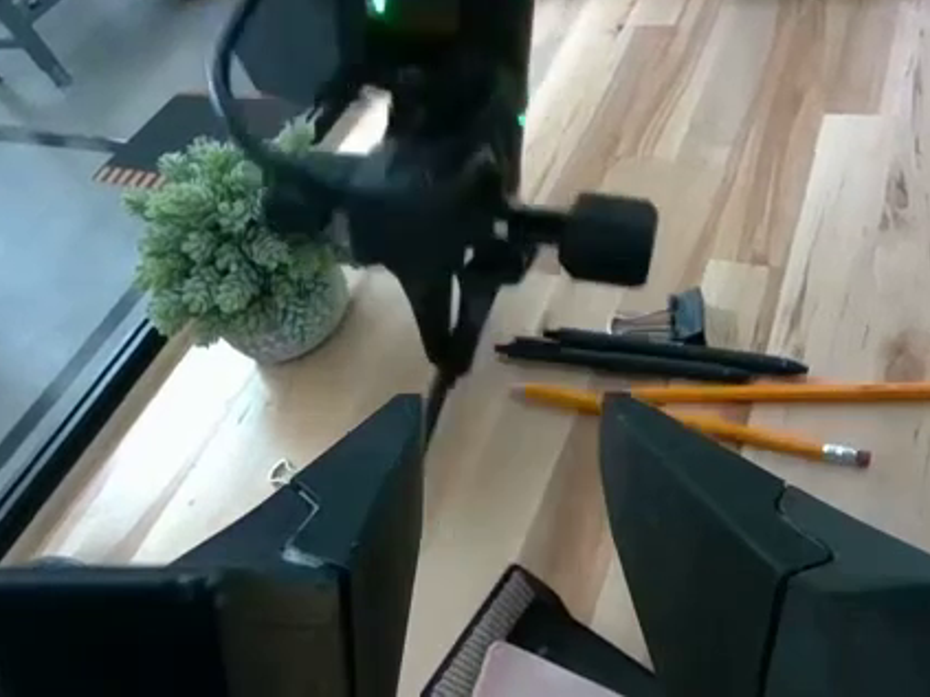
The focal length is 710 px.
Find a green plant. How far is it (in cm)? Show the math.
Position in the image: (231, 278)
Edges: (152, 190), (286, 328)
Apparent size = sqrt((286 - 152)**2 + (328 - 190)**2) = 192 px
Real size ~ 11.1 cm
Depth = focal length * real size / apparent size = 710 * 11.1 / 192 = 41.0 cm
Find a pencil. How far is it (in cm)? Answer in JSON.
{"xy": [785, 443], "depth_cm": 34.5}
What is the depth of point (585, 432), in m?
0.386
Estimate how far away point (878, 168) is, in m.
0.441
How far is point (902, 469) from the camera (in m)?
0.325
